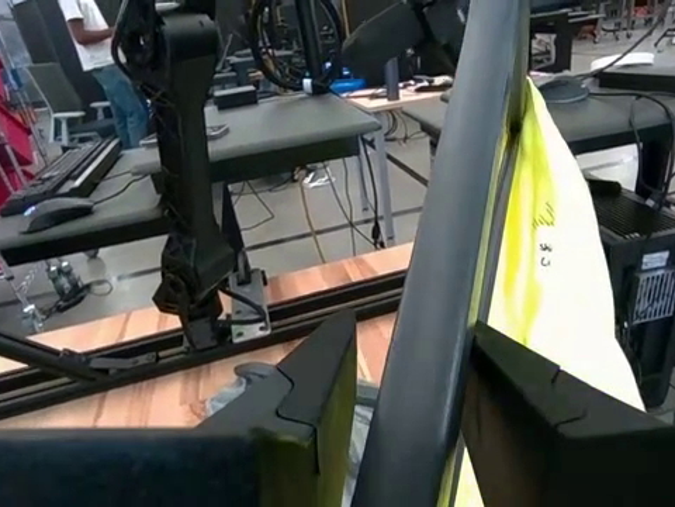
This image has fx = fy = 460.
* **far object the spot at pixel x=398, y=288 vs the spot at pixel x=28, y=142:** spot at pixel x=28, y=142
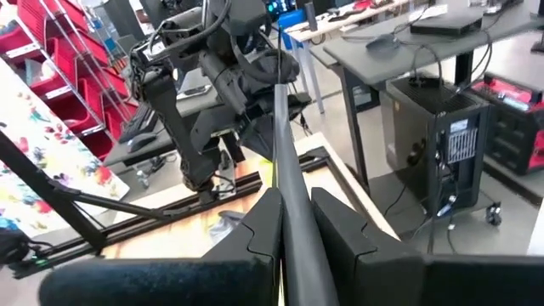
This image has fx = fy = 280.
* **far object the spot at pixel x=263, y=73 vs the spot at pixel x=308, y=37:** spot at pixel x=308, y=37
